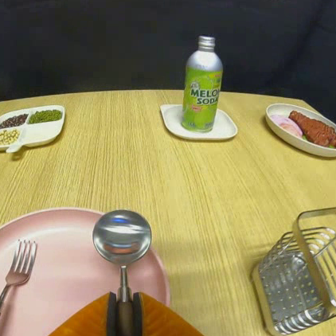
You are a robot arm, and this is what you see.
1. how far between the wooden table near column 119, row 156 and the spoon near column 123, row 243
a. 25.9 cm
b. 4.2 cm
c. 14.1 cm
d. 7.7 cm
a.
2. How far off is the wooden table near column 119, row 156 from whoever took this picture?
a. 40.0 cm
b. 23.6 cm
a.
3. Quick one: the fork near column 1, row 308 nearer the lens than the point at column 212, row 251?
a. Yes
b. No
a.
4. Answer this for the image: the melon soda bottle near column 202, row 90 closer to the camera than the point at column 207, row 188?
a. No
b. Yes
a.
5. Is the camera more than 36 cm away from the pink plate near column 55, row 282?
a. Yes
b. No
b.
